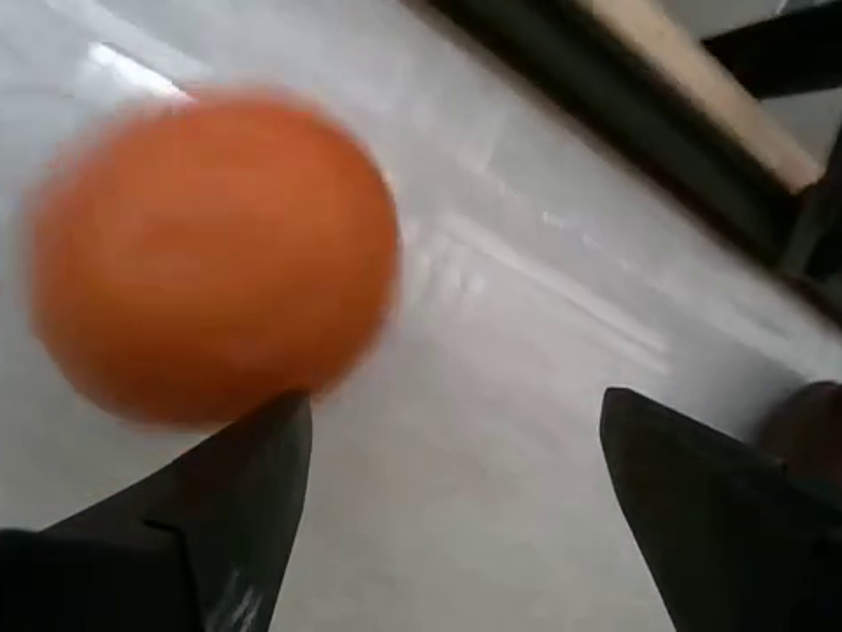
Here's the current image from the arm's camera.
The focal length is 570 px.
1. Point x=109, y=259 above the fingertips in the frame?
Yes.
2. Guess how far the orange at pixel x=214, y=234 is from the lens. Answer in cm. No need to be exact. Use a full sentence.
The range from the camera to the orange at pixel x=214, y=234 is 11 cm.
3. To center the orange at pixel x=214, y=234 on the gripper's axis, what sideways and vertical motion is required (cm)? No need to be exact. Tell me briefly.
Shift 5 cm left and 3 cm up.
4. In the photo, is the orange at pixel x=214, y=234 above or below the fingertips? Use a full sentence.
The orange at pixel x=214, y=234 appears above the fingertips in the photo.
